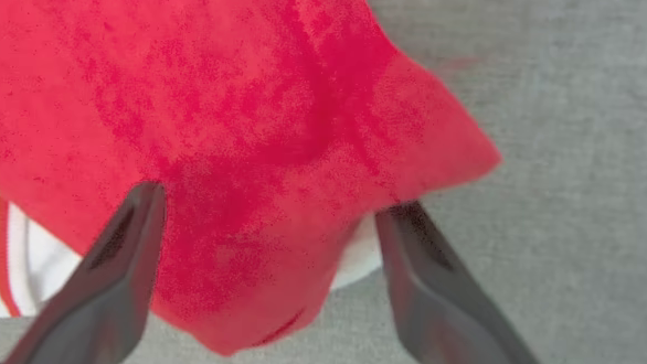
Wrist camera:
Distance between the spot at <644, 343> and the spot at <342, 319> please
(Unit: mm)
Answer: about 75 millimetres
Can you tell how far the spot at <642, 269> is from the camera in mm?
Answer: about 138 millimetres
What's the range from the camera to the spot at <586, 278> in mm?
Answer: about 139 millimetres
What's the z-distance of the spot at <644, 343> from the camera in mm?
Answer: about 144 millimetres
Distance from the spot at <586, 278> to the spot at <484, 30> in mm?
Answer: about 66 millimetres
